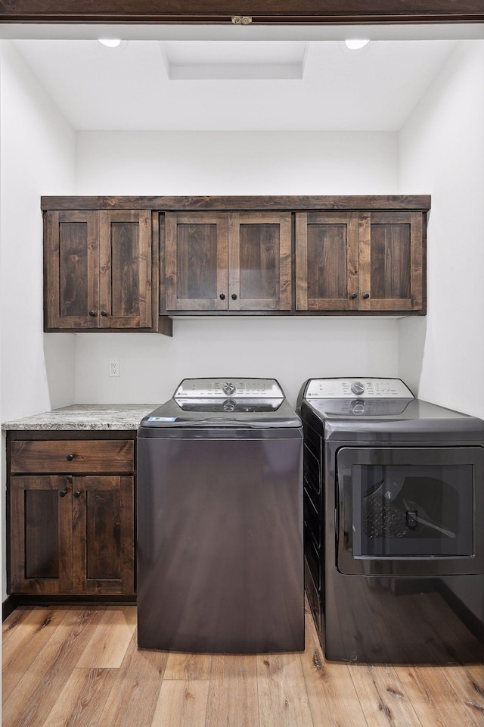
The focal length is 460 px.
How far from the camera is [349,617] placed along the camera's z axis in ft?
5.98

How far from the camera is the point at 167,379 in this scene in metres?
2.85

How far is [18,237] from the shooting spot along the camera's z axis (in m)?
2.22

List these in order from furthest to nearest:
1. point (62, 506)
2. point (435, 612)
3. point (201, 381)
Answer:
point (201, 381), point (62, 506), point (435, 612)

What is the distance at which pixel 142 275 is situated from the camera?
2.48m

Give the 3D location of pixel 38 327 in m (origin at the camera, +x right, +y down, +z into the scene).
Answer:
(-1.08, -0.19, 2.44)

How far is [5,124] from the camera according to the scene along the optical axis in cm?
209

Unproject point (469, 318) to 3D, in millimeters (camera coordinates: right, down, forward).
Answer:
(988, -196, 1985)

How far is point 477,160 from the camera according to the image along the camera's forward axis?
190 centimetres

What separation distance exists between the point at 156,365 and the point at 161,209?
3.06 ft

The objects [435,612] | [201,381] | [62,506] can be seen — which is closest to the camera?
[435,612]

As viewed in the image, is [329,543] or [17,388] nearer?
[329,543]

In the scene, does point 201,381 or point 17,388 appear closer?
point 17,388

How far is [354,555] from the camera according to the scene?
1.83 metres

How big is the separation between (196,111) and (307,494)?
2.22 metres

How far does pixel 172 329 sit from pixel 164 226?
0.64 meters

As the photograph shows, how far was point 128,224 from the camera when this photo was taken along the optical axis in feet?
8.14

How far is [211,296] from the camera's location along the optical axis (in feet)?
8.18

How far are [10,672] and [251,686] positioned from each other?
923 millimetres

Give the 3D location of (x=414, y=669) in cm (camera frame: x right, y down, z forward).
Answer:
(68, 120, 179)

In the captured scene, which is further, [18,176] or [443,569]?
[18,176]

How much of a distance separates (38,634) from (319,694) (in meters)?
1.23

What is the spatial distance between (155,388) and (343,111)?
198 centimetres
